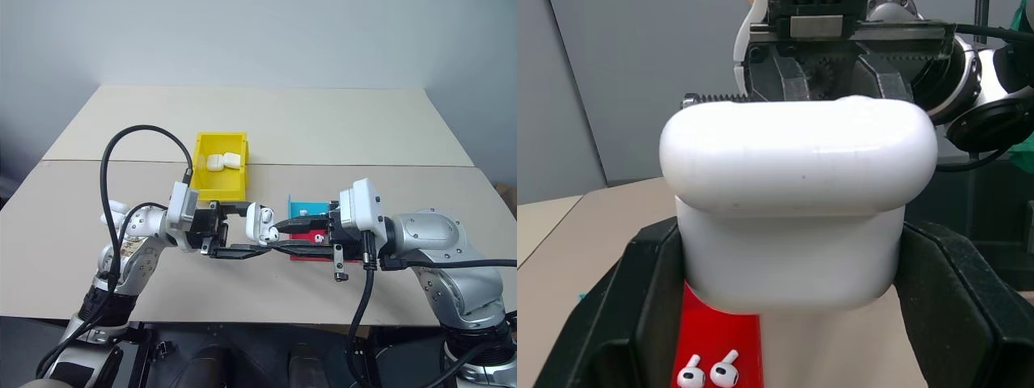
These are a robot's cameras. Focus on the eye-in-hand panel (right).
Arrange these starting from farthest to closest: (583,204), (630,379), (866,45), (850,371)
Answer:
1. (583,204)
2. (850,371)
3. (866,45)
4. (630,379)

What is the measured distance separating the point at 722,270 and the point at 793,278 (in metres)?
0.02

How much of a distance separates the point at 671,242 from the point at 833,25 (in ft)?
0.35

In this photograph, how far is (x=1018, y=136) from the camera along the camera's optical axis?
30.3 centimetres

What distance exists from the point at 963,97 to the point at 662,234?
0.879ft

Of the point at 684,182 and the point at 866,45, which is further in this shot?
the point at 866,45

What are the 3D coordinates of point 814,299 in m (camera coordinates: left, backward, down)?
(-0.009, -0.089, 0.023)

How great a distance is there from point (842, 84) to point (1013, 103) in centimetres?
18.6

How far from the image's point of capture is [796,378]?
0.25 m

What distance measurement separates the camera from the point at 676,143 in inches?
2.74

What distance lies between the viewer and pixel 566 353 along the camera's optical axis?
0.191ft

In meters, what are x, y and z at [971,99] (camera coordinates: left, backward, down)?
(-0.136, -0.291, -0.066)

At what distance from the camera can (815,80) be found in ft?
0.53

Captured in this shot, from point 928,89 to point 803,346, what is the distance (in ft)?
0.65

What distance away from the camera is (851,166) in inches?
2.74

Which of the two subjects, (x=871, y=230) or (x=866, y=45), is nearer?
(x=871, y=230)

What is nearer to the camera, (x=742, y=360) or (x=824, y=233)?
(x=824, y=233)

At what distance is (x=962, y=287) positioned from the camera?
6.8 cm

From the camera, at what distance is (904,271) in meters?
0.09

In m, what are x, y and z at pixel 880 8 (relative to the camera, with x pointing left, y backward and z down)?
(-0.064, -0.254, -0.114)

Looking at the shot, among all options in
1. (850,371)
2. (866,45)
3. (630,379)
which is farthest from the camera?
(850,371)

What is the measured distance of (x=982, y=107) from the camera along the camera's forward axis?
0.962 ft

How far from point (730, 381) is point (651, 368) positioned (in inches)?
7.73
